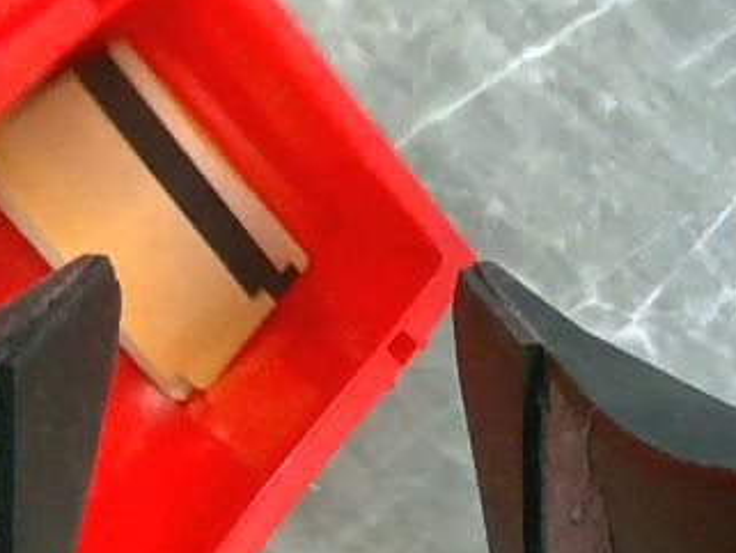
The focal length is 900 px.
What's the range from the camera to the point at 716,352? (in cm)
41.1 centimetres.
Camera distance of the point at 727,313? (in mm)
416 millimetres.
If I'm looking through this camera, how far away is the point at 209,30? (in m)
0.226 metres.
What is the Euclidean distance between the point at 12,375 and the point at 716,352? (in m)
0.372 metres.
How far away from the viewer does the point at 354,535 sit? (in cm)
31.1 centimetres.
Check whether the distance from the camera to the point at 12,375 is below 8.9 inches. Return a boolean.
True
